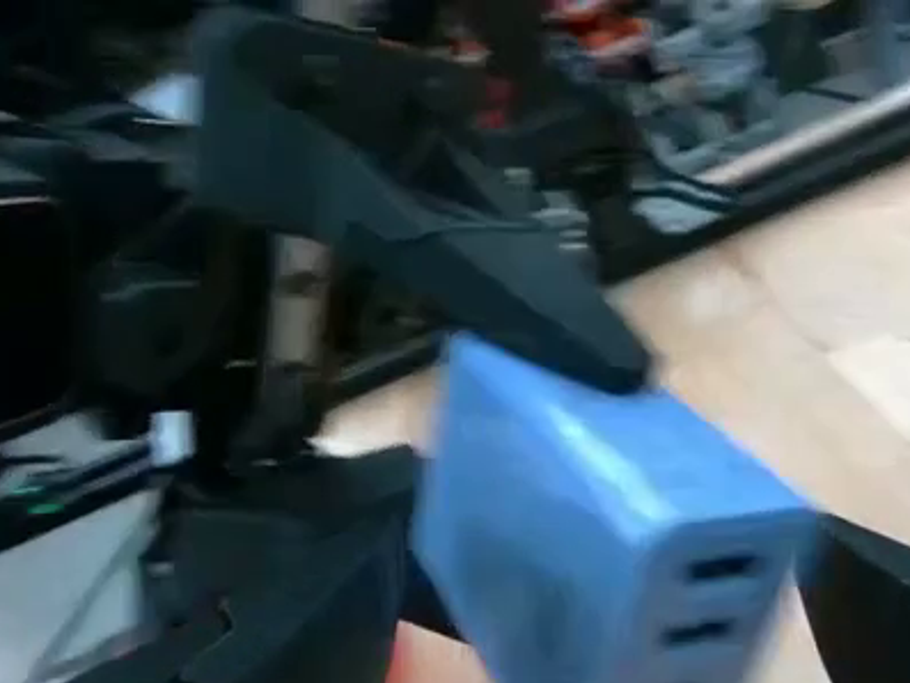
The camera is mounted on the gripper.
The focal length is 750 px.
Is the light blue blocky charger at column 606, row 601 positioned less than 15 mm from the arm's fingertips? Nope.
